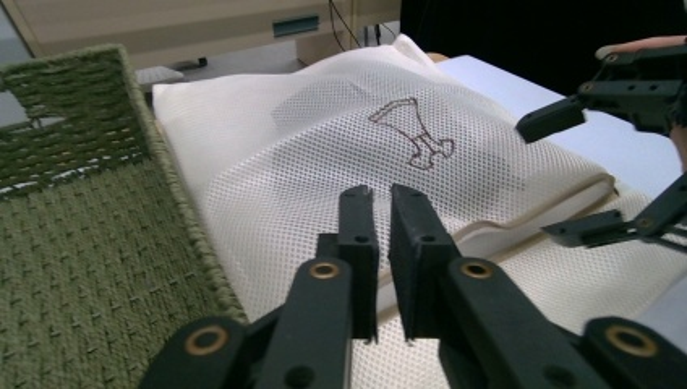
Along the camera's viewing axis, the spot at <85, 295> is 25.3 centimetres out.
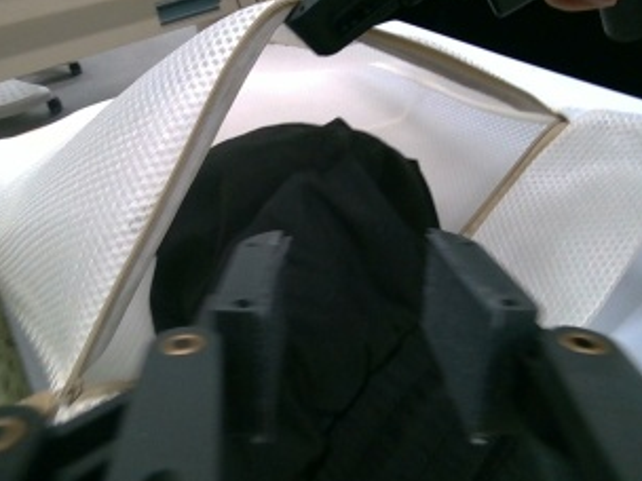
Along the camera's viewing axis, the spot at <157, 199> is 17.6 centimetres out.
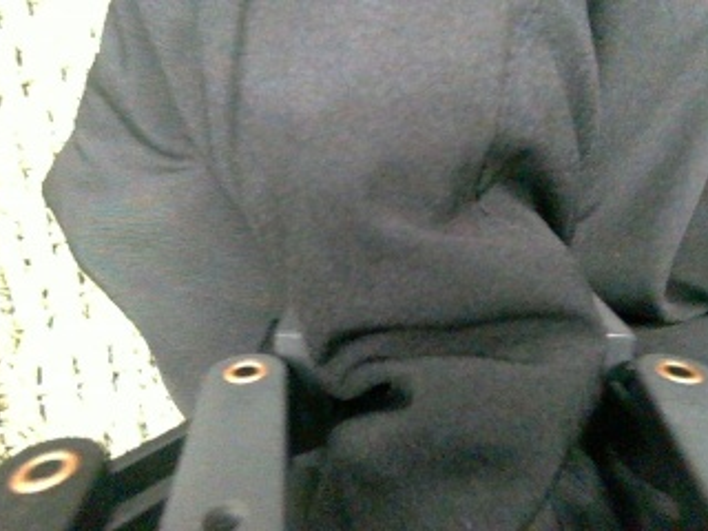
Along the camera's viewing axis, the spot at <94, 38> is 15.5 centimetres out.
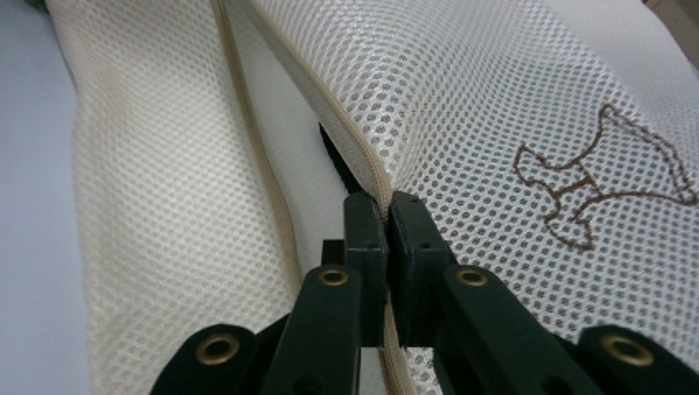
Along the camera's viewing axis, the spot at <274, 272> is 16.1 centimetres out.
